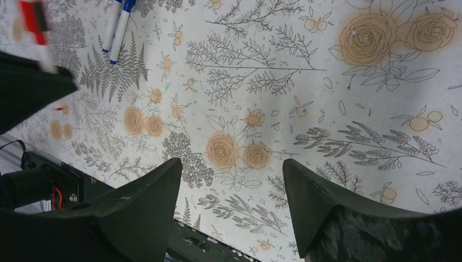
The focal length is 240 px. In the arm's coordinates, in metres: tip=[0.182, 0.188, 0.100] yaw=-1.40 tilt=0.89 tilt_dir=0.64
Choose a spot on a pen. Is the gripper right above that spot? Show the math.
Pen: pixel (106, 48)
Going straight down, the gripper lands at: (280, 142)
Gap right in the image: about -0.249 m
Gap up in the image: about 0.117 m
Image right, in the arm's axes = (cos(yaw), sin(yaw)) = (cos(-1.40), sin(-1.40)) = (0.170, -0.985)
Image up, in the arm's axes = (-sin(yaw), cos(yaw)) = (0.985, 0.170)
Move = gap right * image right + gap up * image up = -0.249 * (0.170, -0.985) + 0.117 * (0.985, 0.170) = (0.073, 0.265) m
New position = tip + move = (0.182, 0.188) + (0.073, 0.265) = (0.255, 0.453) m
Distance to move = sqrt(0.073^2 + 0.265^2) = 0.275 m
Lined up (within 0.02 m)? 0.275 >= 0.02, so no
